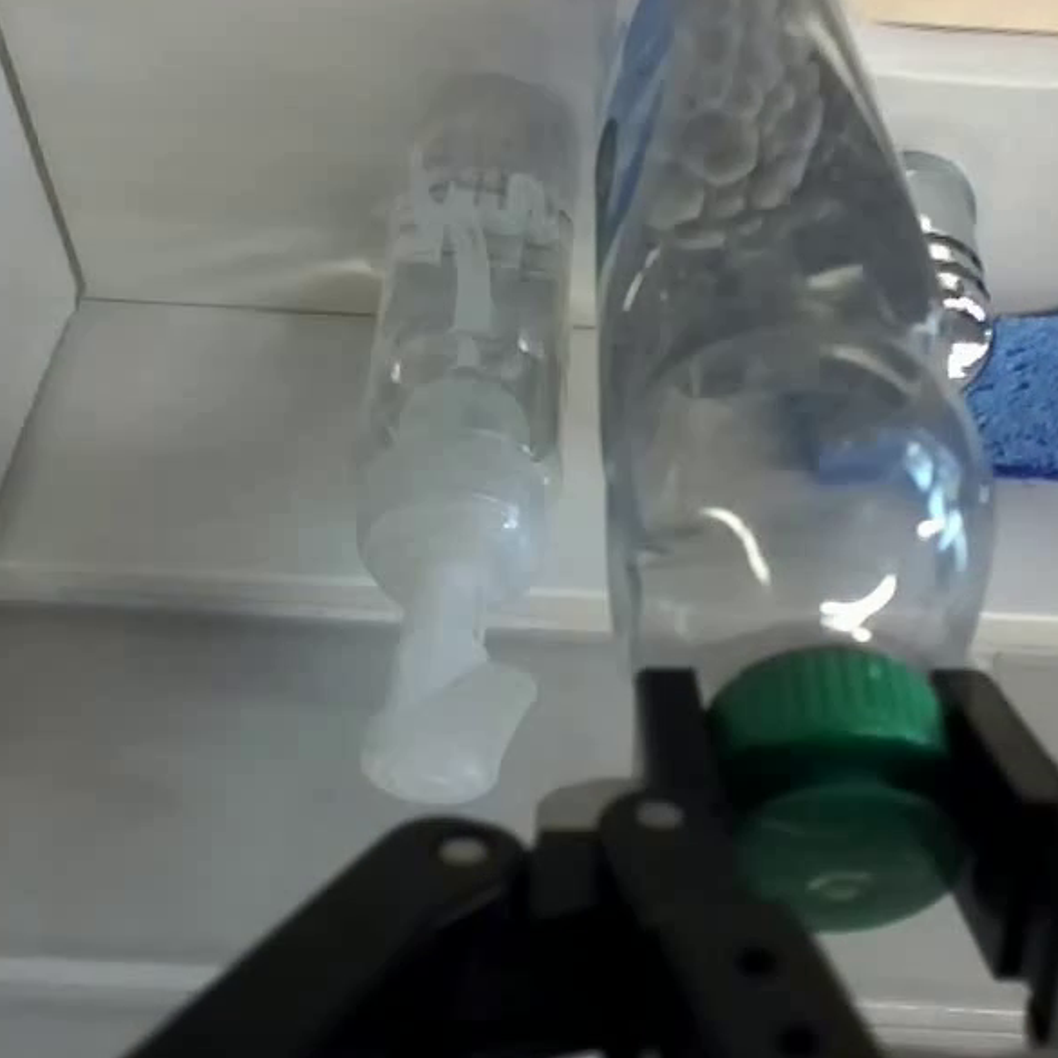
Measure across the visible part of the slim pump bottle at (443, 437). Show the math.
Physical size ≈ 4.5 cm
Edge pixels: (362, 430), (558, 448)
Apparent size = √((558 - 362)² + (448 - 430)²) = 197 px
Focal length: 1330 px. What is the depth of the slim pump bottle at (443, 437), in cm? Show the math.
Depth = focal length × physical size / apparent size = 1330 × 4.5 / 197 = 30.4 cm
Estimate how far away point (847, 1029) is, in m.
0.092
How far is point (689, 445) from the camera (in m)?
0.177
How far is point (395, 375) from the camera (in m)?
0.312
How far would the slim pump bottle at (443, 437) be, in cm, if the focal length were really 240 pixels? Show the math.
Depth = focal length × physical size / apparent size = 240 × 4.5 / 197 = 5.5 cm
